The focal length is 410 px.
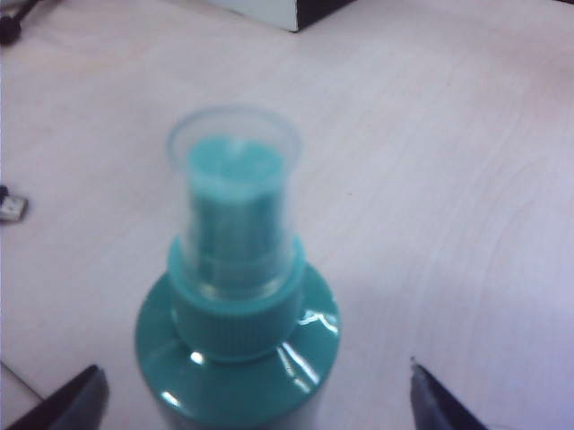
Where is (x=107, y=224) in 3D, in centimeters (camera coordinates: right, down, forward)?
(-9.3, 0.4, 20.4)

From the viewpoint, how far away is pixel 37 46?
326 mm

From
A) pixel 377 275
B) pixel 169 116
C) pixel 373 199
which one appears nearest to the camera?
pixel 377 275

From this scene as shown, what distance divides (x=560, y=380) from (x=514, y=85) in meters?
0.256

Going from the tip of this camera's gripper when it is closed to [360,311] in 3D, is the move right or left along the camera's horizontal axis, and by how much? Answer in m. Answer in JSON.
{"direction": "right", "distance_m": 0.039}

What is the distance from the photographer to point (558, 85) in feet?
1.125

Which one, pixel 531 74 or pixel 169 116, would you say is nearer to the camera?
pixel 169 116

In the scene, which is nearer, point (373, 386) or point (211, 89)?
point (373, 386)

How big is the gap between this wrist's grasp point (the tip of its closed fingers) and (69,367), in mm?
97

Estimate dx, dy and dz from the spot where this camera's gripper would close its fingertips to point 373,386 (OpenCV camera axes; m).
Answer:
(0.040, 0.028, 0.062)

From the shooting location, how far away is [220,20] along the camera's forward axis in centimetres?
38.5

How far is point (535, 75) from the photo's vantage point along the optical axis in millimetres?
352

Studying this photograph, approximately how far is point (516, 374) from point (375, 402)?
61 mm

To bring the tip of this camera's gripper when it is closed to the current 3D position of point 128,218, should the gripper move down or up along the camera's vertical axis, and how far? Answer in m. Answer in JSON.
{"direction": "up", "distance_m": 0.037}

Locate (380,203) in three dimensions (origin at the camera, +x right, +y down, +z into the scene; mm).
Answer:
(48, -7, 228)

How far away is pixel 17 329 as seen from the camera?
162 millimetres

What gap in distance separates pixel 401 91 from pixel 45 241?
0.259 meters

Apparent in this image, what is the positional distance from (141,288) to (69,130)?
13.4 cm

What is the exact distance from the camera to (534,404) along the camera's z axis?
6.19 inches

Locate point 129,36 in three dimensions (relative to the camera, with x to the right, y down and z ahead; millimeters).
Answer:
(-140, -153, 348)

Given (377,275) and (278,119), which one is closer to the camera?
(377,275)

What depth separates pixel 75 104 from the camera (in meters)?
0.274

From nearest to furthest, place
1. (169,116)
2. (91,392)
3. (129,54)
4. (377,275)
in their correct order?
(91,392)
(377,275)
(169,116)
(129,54)

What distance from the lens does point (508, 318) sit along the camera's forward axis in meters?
0.183

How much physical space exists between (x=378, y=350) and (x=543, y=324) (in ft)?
0.254

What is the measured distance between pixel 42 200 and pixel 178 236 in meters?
0.078

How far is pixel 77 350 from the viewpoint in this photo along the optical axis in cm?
15.8
